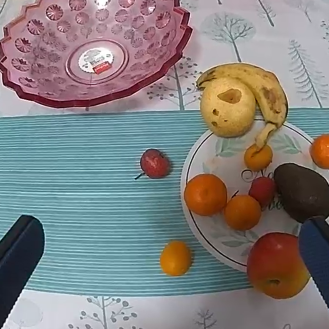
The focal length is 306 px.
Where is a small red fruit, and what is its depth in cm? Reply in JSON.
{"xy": [155, 162], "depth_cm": 33.0}
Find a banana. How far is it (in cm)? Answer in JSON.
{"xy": [269, 92], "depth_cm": 34.9}
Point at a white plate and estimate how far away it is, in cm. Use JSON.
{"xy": [219, 241], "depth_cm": 31.6}
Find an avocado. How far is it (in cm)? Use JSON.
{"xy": [302, 197], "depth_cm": 29.6}
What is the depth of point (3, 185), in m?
0.342
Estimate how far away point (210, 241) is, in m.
0.316
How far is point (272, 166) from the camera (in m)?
0.363
